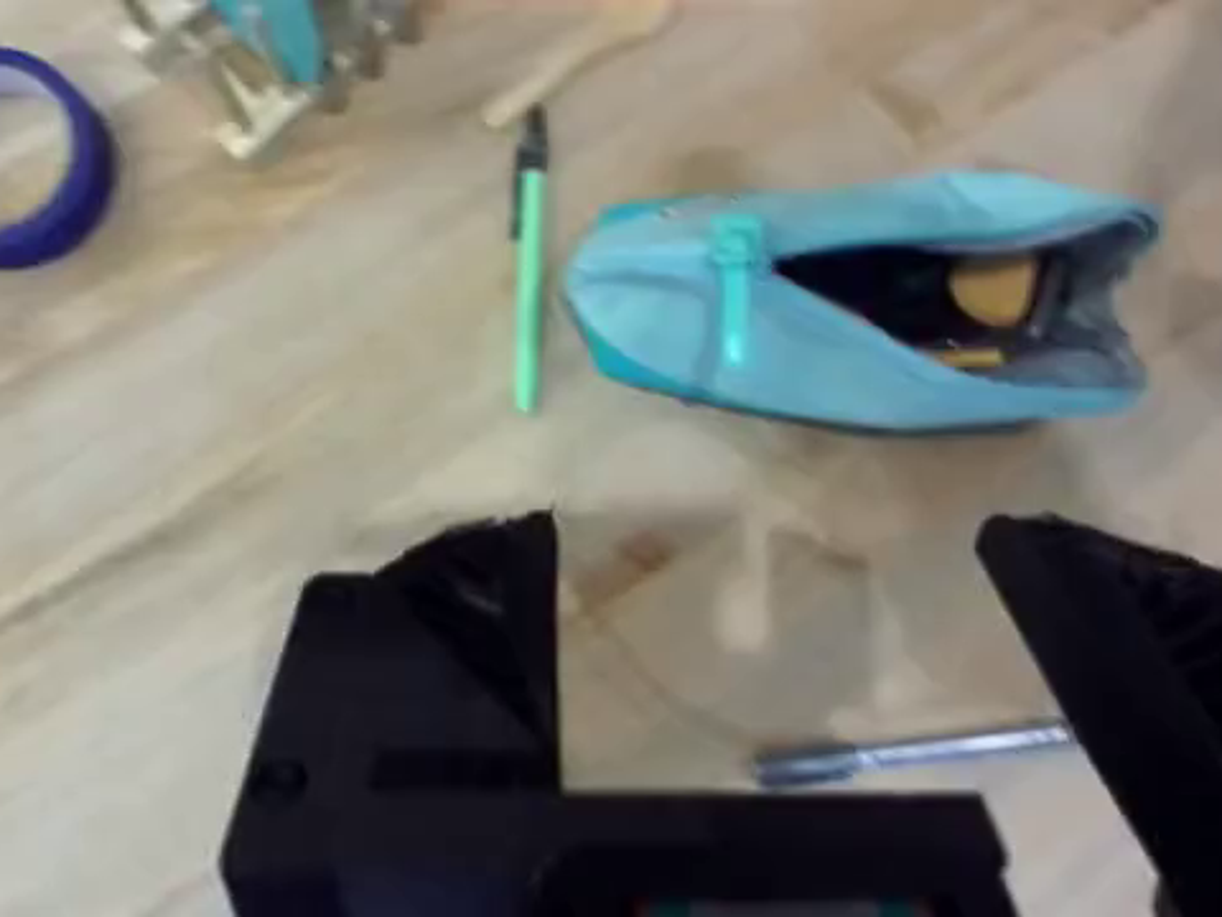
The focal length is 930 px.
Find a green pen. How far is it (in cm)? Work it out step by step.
Position in the image: (535, 141)
Edge pixels: (524, 411), (533, 108)
Apparent size = √((533 − 524)² + (411 − 108)²) = 303 px
Physical size ≈ 14.6 cm
Distance = focal length × physical size ÷ apparent size = 930 × 14.6 ÷ 303 = 44.8 cm
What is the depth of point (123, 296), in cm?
42.5
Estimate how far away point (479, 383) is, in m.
0.42
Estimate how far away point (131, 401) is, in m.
0.42
